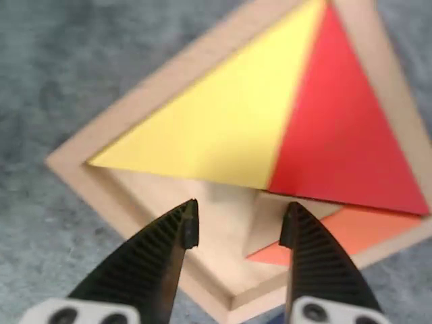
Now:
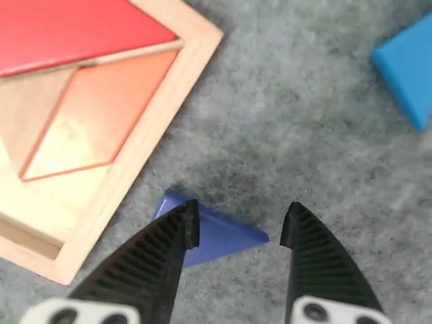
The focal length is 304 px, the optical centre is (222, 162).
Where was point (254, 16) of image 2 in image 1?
out of view
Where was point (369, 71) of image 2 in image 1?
out of view
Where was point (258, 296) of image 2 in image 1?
out of view
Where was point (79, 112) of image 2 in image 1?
hidden
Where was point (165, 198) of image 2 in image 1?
hidden
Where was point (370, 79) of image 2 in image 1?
out of view
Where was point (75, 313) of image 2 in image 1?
on the gripper
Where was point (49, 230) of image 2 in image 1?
[233, 286]
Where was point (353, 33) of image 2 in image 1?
out of view
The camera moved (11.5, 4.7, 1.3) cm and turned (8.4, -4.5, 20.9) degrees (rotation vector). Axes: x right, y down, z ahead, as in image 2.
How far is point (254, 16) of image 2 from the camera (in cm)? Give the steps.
In image 1: out of view, so can't triangulate
Estimated depth ≈ 10.9 cm
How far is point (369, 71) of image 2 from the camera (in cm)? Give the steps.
In image 1: out of view, so can't triangulate
Estimated depth ≈ 11.7 cm
